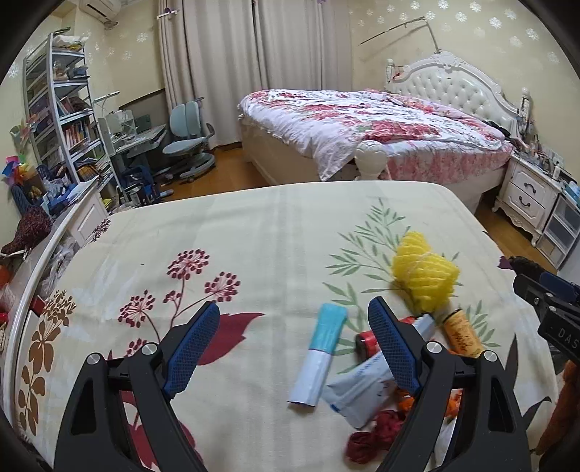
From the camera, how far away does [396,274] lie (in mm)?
202

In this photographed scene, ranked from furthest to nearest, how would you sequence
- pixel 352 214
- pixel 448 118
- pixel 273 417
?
pixel 448 118 → pixel 352 214 → pixel 273 417

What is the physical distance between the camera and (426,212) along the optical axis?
0.990ft

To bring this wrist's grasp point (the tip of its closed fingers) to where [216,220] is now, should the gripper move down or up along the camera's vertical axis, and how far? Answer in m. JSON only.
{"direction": "up", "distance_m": 0.070}

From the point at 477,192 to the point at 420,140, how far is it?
808 mm

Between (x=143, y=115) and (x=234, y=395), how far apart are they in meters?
2.983

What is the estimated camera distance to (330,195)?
346mm

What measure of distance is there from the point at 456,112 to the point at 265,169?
1698mm

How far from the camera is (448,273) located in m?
0.157

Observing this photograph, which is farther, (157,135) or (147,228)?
(157,135)

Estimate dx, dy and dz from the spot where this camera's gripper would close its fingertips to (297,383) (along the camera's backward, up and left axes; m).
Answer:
(-0.011, -0.068, -0.005)

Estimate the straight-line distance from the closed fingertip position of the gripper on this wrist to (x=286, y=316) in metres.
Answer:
0.072

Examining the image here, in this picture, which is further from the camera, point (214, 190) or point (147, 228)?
point (214, 190)

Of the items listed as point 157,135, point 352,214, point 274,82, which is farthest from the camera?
point 274,82

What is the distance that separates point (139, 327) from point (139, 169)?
1943 mm

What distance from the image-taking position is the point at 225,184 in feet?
6.113

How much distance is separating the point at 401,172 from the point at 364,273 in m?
0.590

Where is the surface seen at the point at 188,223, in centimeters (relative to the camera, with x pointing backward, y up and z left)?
(-32.3, 3.2, 16.2)

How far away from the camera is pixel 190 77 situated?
1.839 meters

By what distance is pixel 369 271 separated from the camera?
22.6 cm

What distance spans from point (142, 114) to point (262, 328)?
2.953 m

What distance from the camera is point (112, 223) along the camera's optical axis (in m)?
0.361

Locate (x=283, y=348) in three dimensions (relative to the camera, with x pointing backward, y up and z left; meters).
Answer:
(-0.173, -0.087, 0.007)

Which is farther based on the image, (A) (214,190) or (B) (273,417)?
(A) (214,190)

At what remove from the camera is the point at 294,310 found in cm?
20.0

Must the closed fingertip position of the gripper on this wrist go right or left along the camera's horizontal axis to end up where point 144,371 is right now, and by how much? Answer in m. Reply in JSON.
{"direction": "left", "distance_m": 0.050}

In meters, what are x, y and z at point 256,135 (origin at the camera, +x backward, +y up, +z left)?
(-1.588, 0.851, 0.278)
